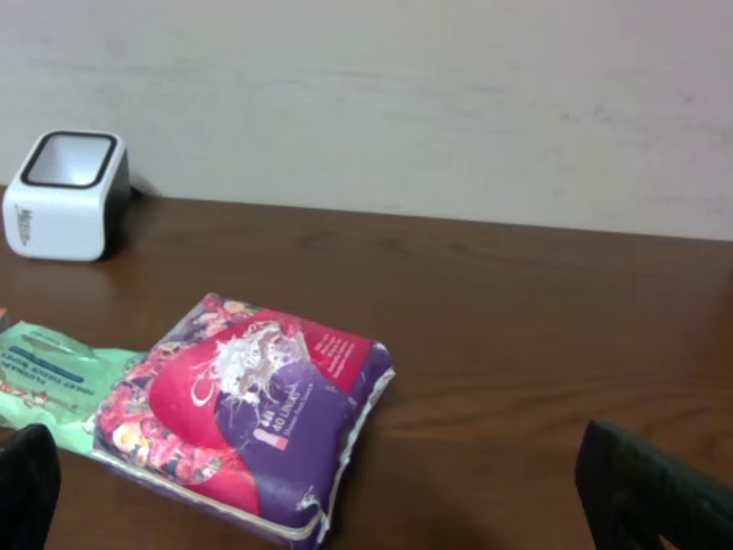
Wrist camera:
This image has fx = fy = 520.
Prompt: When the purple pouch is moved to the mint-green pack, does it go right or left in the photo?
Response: Left.

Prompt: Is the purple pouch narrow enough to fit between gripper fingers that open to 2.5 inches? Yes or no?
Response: No.

